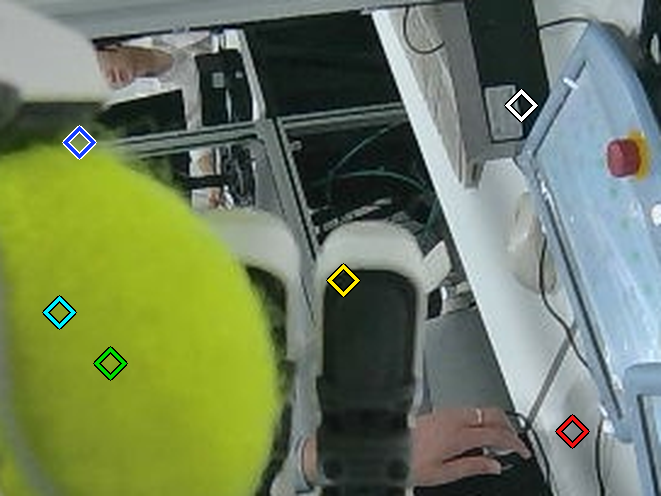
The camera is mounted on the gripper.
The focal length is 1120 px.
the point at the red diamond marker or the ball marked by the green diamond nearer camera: the ball marked by the green diamond
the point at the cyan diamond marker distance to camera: 110 millimeters
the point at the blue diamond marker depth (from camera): 129 millimeters
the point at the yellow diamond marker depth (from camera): 186 millimeters
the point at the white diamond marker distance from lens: 1063 millimeters
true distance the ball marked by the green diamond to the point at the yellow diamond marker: 80 millimeters
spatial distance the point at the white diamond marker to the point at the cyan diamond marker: 985 millimeters
